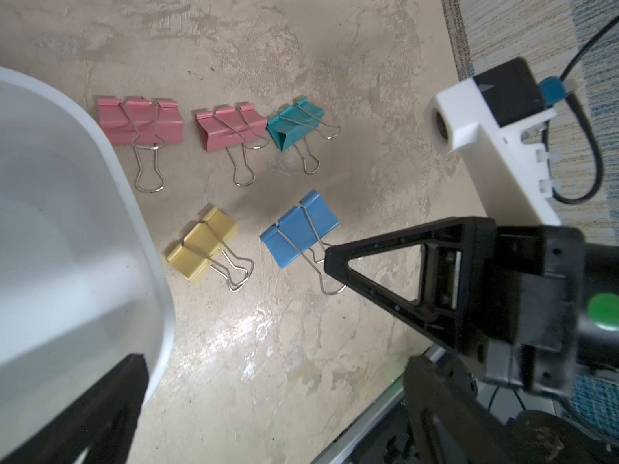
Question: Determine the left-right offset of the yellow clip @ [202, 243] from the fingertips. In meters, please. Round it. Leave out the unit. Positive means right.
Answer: -0.06

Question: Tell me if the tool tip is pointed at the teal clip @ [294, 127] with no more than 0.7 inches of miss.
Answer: No

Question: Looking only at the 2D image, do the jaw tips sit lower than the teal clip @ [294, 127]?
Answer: Yes

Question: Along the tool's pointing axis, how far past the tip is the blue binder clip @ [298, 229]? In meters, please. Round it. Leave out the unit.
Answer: 0.11

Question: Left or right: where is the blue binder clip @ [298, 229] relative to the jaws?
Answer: right

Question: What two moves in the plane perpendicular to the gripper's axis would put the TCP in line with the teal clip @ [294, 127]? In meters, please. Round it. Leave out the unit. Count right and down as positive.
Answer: (0.01, -0.04)

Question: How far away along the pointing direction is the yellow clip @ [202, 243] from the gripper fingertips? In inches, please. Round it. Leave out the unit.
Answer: 4

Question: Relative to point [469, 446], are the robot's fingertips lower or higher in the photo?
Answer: Higher

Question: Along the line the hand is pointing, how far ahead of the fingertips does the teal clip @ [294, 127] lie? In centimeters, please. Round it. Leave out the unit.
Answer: 18

